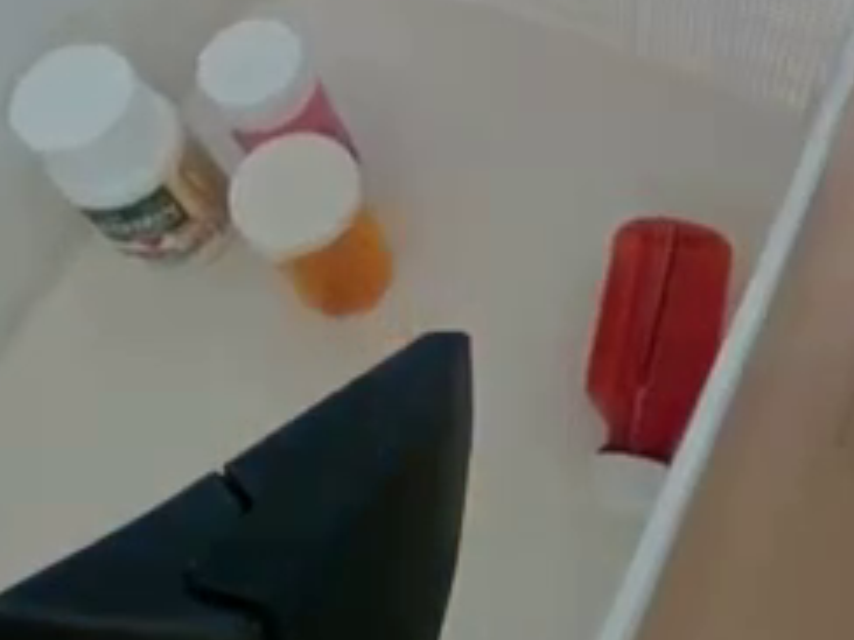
Query: What's the camera's distance to the bottle at (138, 176)? Tell me briefly.
Result: Approximately 39.9 centimetres.
Query: distance from the white cap at (292, 201) to the bottle at (138, 176)? Tell me briefly.
Result: Roughly 5.6 centimetres.
Query: Need the bottle at (138, 176)'s length. Tell me briefly.
Result: Looks like 9.6 centimetres.
Query: Looking at the picture, what's the actual width of the white cap at (292, 201)? Tell me briefly.
Result: 4.6 centimetres wide.
Query: Grasp planning: width of the bottle at (138, 176)? Tell me briefly.
Result: It measures about 4.6 centimetres.
